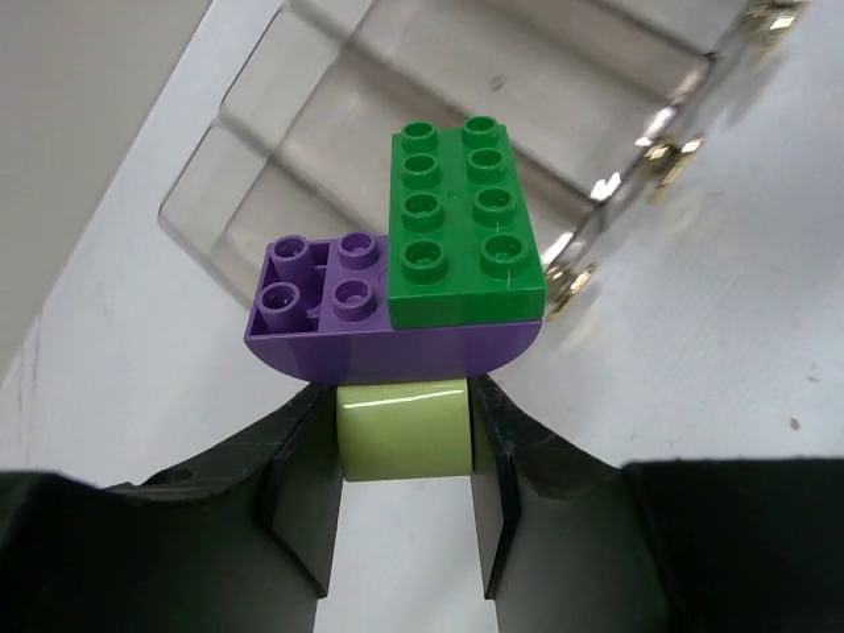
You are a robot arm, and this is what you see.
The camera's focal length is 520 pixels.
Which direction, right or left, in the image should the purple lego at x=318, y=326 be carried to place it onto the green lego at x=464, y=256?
right
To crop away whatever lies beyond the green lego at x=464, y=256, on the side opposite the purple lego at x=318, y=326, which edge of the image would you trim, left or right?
right
